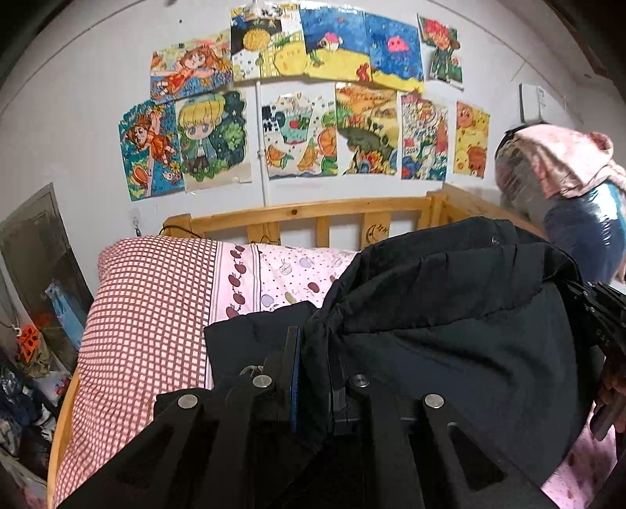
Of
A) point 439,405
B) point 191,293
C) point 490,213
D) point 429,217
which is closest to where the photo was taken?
point 439,405

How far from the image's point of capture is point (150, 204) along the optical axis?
2.431ft

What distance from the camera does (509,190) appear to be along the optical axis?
55.4 cm

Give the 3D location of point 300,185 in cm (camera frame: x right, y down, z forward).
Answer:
(-3.4, -31.3, 83.5)

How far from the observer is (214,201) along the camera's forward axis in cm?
79.9

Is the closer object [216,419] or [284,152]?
[216,419]

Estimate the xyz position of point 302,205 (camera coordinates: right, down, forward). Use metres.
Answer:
(-0.025, -0.230, 0.818)

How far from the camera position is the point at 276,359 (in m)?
0.091

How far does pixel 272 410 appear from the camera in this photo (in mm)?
66

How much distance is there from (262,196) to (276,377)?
826mm

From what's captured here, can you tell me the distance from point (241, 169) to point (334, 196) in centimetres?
35.7

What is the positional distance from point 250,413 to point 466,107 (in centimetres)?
128.5

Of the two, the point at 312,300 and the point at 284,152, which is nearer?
the point at 312,300

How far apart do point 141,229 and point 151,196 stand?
0.473 feet

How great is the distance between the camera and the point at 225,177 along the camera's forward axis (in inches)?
30.12

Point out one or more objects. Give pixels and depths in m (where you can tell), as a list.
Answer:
- large black jacket (450, 325)
- wall (287, 87): 0.642 m
- wooden rail (313, 212): 0.835 m
- red checked pillow (153, 313): 0.244 m

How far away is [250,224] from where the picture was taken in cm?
81.0

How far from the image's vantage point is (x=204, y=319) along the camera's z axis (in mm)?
276
